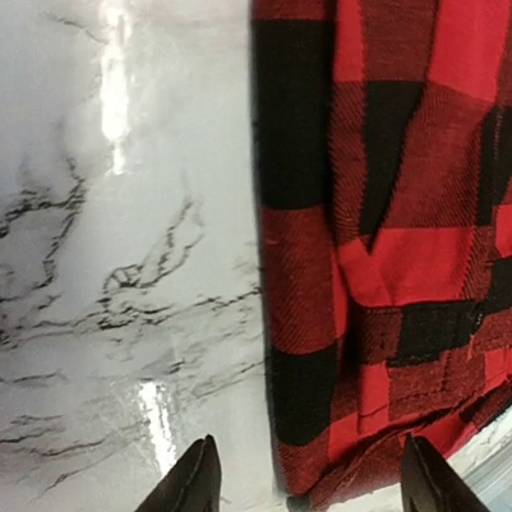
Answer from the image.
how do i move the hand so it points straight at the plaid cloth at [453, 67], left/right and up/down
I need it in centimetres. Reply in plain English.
For a straight-on approach to the plaid cloth at [453, 67], shift the end effector 3.4 cm right and 8.5 cm up.

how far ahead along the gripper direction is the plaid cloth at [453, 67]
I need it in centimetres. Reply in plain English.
The remaining forward travel before the fingers are even with the plaid cloth at [453, 67] is 3.9 cm.

